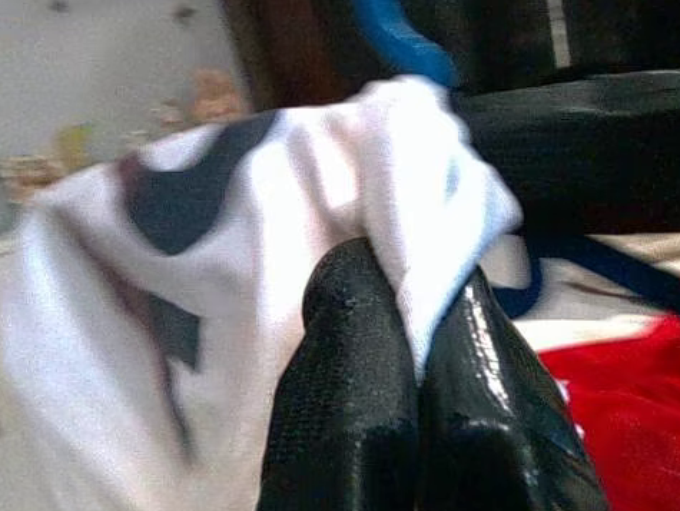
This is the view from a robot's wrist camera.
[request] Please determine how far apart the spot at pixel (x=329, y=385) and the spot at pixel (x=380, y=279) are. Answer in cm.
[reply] About 1.6 cm.
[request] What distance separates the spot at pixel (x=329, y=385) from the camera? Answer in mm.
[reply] About 62 mm.
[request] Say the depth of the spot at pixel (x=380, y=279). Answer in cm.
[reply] About 7.2 cm.
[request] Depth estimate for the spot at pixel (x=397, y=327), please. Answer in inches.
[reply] About 2.7 in.
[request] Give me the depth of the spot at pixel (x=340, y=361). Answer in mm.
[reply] About 63 mm.
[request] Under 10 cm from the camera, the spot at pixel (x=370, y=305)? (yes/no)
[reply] Yes.
